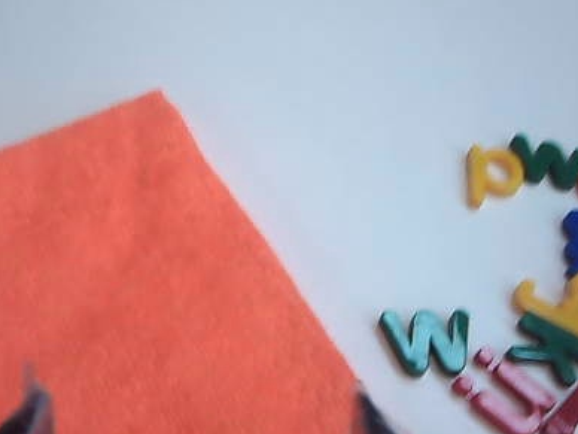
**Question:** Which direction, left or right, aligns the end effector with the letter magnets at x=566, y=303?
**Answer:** My answer: right.

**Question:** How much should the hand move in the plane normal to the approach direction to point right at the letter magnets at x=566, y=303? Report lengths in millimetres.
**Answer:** Move the gripper 121 millimetres to the right and 105 millimetres down.

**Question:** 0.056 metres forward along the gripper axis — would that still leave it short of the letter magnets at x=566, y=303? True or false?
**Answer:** true

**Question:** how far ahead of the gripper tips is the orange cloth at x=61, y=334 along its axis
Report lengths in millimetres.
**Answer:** 97 millimetres ahead.

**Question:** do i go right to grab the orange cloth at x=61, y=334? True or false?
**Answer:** false

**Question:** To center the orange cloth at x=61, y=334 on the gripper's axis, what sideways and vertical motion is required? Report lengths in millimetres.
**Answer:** The alignment correction needed for the orange cloth at x=61, y=334 in the gripper's own frame is 60 millimetres to the left and 94 millimetres down.

